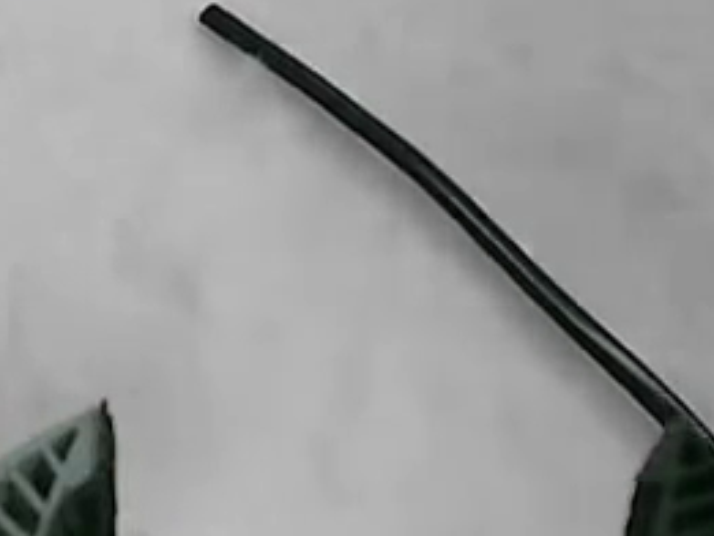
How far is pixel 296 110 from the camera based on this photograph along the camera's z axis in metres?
0.232

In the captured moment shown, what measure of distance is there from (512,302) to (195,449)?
2.42 inches

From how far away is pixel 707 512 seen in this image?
0.370 ft

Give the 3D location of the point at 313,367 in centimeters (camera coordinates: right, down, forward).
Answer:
(-0.8, 1.8, 22.1)

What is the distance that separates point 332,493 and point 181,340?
38 mm

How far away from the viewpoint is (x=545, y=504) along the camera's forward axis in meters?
0.214

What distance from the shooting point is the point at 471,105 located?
229mm

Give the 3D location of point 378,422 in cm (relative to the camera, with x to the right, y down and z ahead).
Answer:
(0.4, 2.7, 21.8)

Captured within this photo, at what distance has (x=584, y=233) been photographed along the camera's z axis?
223mm

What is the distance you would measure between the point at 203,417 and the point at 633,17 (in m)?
0.105

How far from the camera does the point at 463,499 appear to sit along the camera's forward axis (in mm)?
215

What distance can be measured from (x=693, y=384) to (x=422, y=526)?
0.166ft

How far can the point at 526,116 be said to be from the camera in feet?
0.748

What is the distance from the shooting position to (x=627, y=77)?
0.748ft

